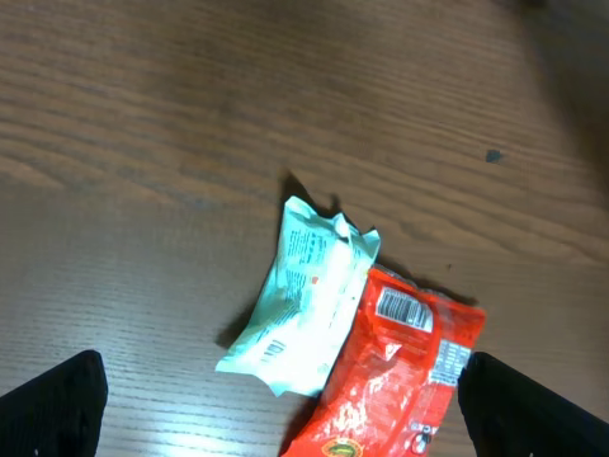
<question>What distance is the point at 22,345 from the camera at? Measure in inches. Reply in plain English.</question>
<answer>From the lens, the point at 22,345 is about 10.1 in away.</answer>
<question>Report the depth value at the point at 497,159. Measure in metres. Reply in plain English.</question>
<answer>The point at 497,159 is at a depth of 0.347 m.</answer>
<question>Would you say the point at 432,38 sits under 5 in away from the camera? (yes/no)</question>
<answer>no</answer>
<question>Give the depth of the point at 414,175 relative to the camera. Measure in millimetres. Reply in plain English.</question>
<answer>The camera is separated from the point at 414,175 by 327 mm.</answer>
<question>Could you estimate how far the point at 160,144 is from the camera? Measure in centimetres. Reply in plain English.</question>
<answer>From the lens, the point at 160,144 is about 27.3 cm away.</answer>
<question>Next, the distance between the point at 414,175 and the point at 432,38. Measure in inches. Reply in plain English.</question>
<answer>The point at 414,175 and the point at 432,38 are 4.2 in apart.</answer>
